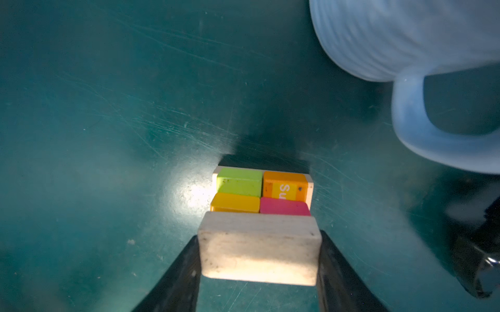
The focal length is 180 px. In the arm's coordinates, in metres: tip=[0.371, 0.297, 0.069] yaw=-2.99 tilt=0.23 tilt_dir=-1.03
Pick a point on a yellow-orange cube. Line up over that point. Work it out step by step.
Yellow-orange cube: pixel (234, 202)
Where the gripper would land: (249, 243)
Error right in the image ~ -0.010 m
Error up in the image ~ 0.013 m
Image right, in the arm's axes = (cos(yaw), sin(yaw)) = (cos(-2.99), sin(-2.99)) = (-0.989, -0.151)
Image up, in the arm's axes = (-sin(yaw), cos(yaw)) = (0.151, -0.989)
Move = error right * image right + error up * image up = -0.010 * (-0.989, -0.151) + 0.013 * (0.151, -0.989) = (0.012, -0.011) m
Goal = tip + move = (0.371, 0.297) + (0.012, -0.011) = (0.383, 0.286) m
Distance to move = sqrt(0.012**2 + (-0.011)**2) = 0.016 m
Lined up before moving (within 0.02 m)? 0.016 < 0.02, so yes
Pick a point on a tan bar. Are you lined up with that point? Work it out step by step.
Tan bar: pixel (258, 253)
Where the gripper would land: (249, 243)
Error right in the image ~ 0.006 m
Error up in the image ~ 0.003 m
Image right, in the arm's axes = (cos(yaw), sin(yaw)) = (cos(-2.99), sin(-2.99)) = (-0.989, -0.151)
Image up, in the arm's axes = (-sin(yaw), cos(yaw)) = (0.151, -0.989)
Move = error right * image right + error up * image up = 0.006 * (-0.989, -0.151) + 0.003 * (0.151, -0.989) = (-0.005, -0.004) m
Goal = tip + move = (0.371, 0.297) + (-0.005, -0.004) = (0.366, 0.293) m
Distance to move = sqrt((-0.005)**2 + (-0.004)**2) = 0.006 m
Lined up (within 0.02 m)? 0.006 < 0.02, so yes
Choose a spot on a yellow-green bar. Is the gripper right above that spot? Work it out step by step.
Yellow-green bar: pixel (239, 182)
Where the gripper would land: (249, 243)
Error right in the image ~ -0.009 m
Error up in the image ~ 0.022 m
Image right, in the arm's axes = (cos(yaw), sin(yaw)) = (cos(-2.99), sin(-2.99)) = (-0.989, -0.151)
Image up, in the arm's axes = (-sin(yaw), cos(yaw)) = (0.151, -0.989)
Move = error right * image right + error up * image up = -0.009 * (-0.989, -0.151) + 0.022 * (0.151, -0.989) = (0.012, -0.020) m
Goal = tip + move = (0.371, 0.297) + (0.012, -0.020) = (0.383, 0.277) m
Distance to move = sqrt(0.012**2 + (-0.020)**2) = 0.023 m
Lined up (within 0.02 m)? 0.023 >= 0.02, so no
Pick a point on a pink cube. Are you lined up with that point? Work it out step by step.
Pink cube: pixel (284, 207)
Where the gripper would land: (249, 243)
Error right in the image ~ 0.020 m
Error up in the image ~ 0.010 m
Image right, in the arm's axes = (cos(yaw), sin(yaw)) = (cos(-2.99), sin(-2.99)) = (-0.989, -0.151)
Image up, in the arm's axes = (-sin(yaw), cos(yaw)) = (0.151, -0.989)
Move = error right * image right + error up * image up = 0.020 * (-0.989, -0.151) + 0.010 * (0.151, -0.989) = (-0.018, -0.013) m
Goal = tip + move = (0.371, 0.297) + (-0.018, -0.013) = (0.353, 0.284) m
Distance to move = sqrt((-0.018)**2 + (-0.013)**2) = 0.022 m
Lined up (within 0.02 m)? 0.022 >= 0.02, so no
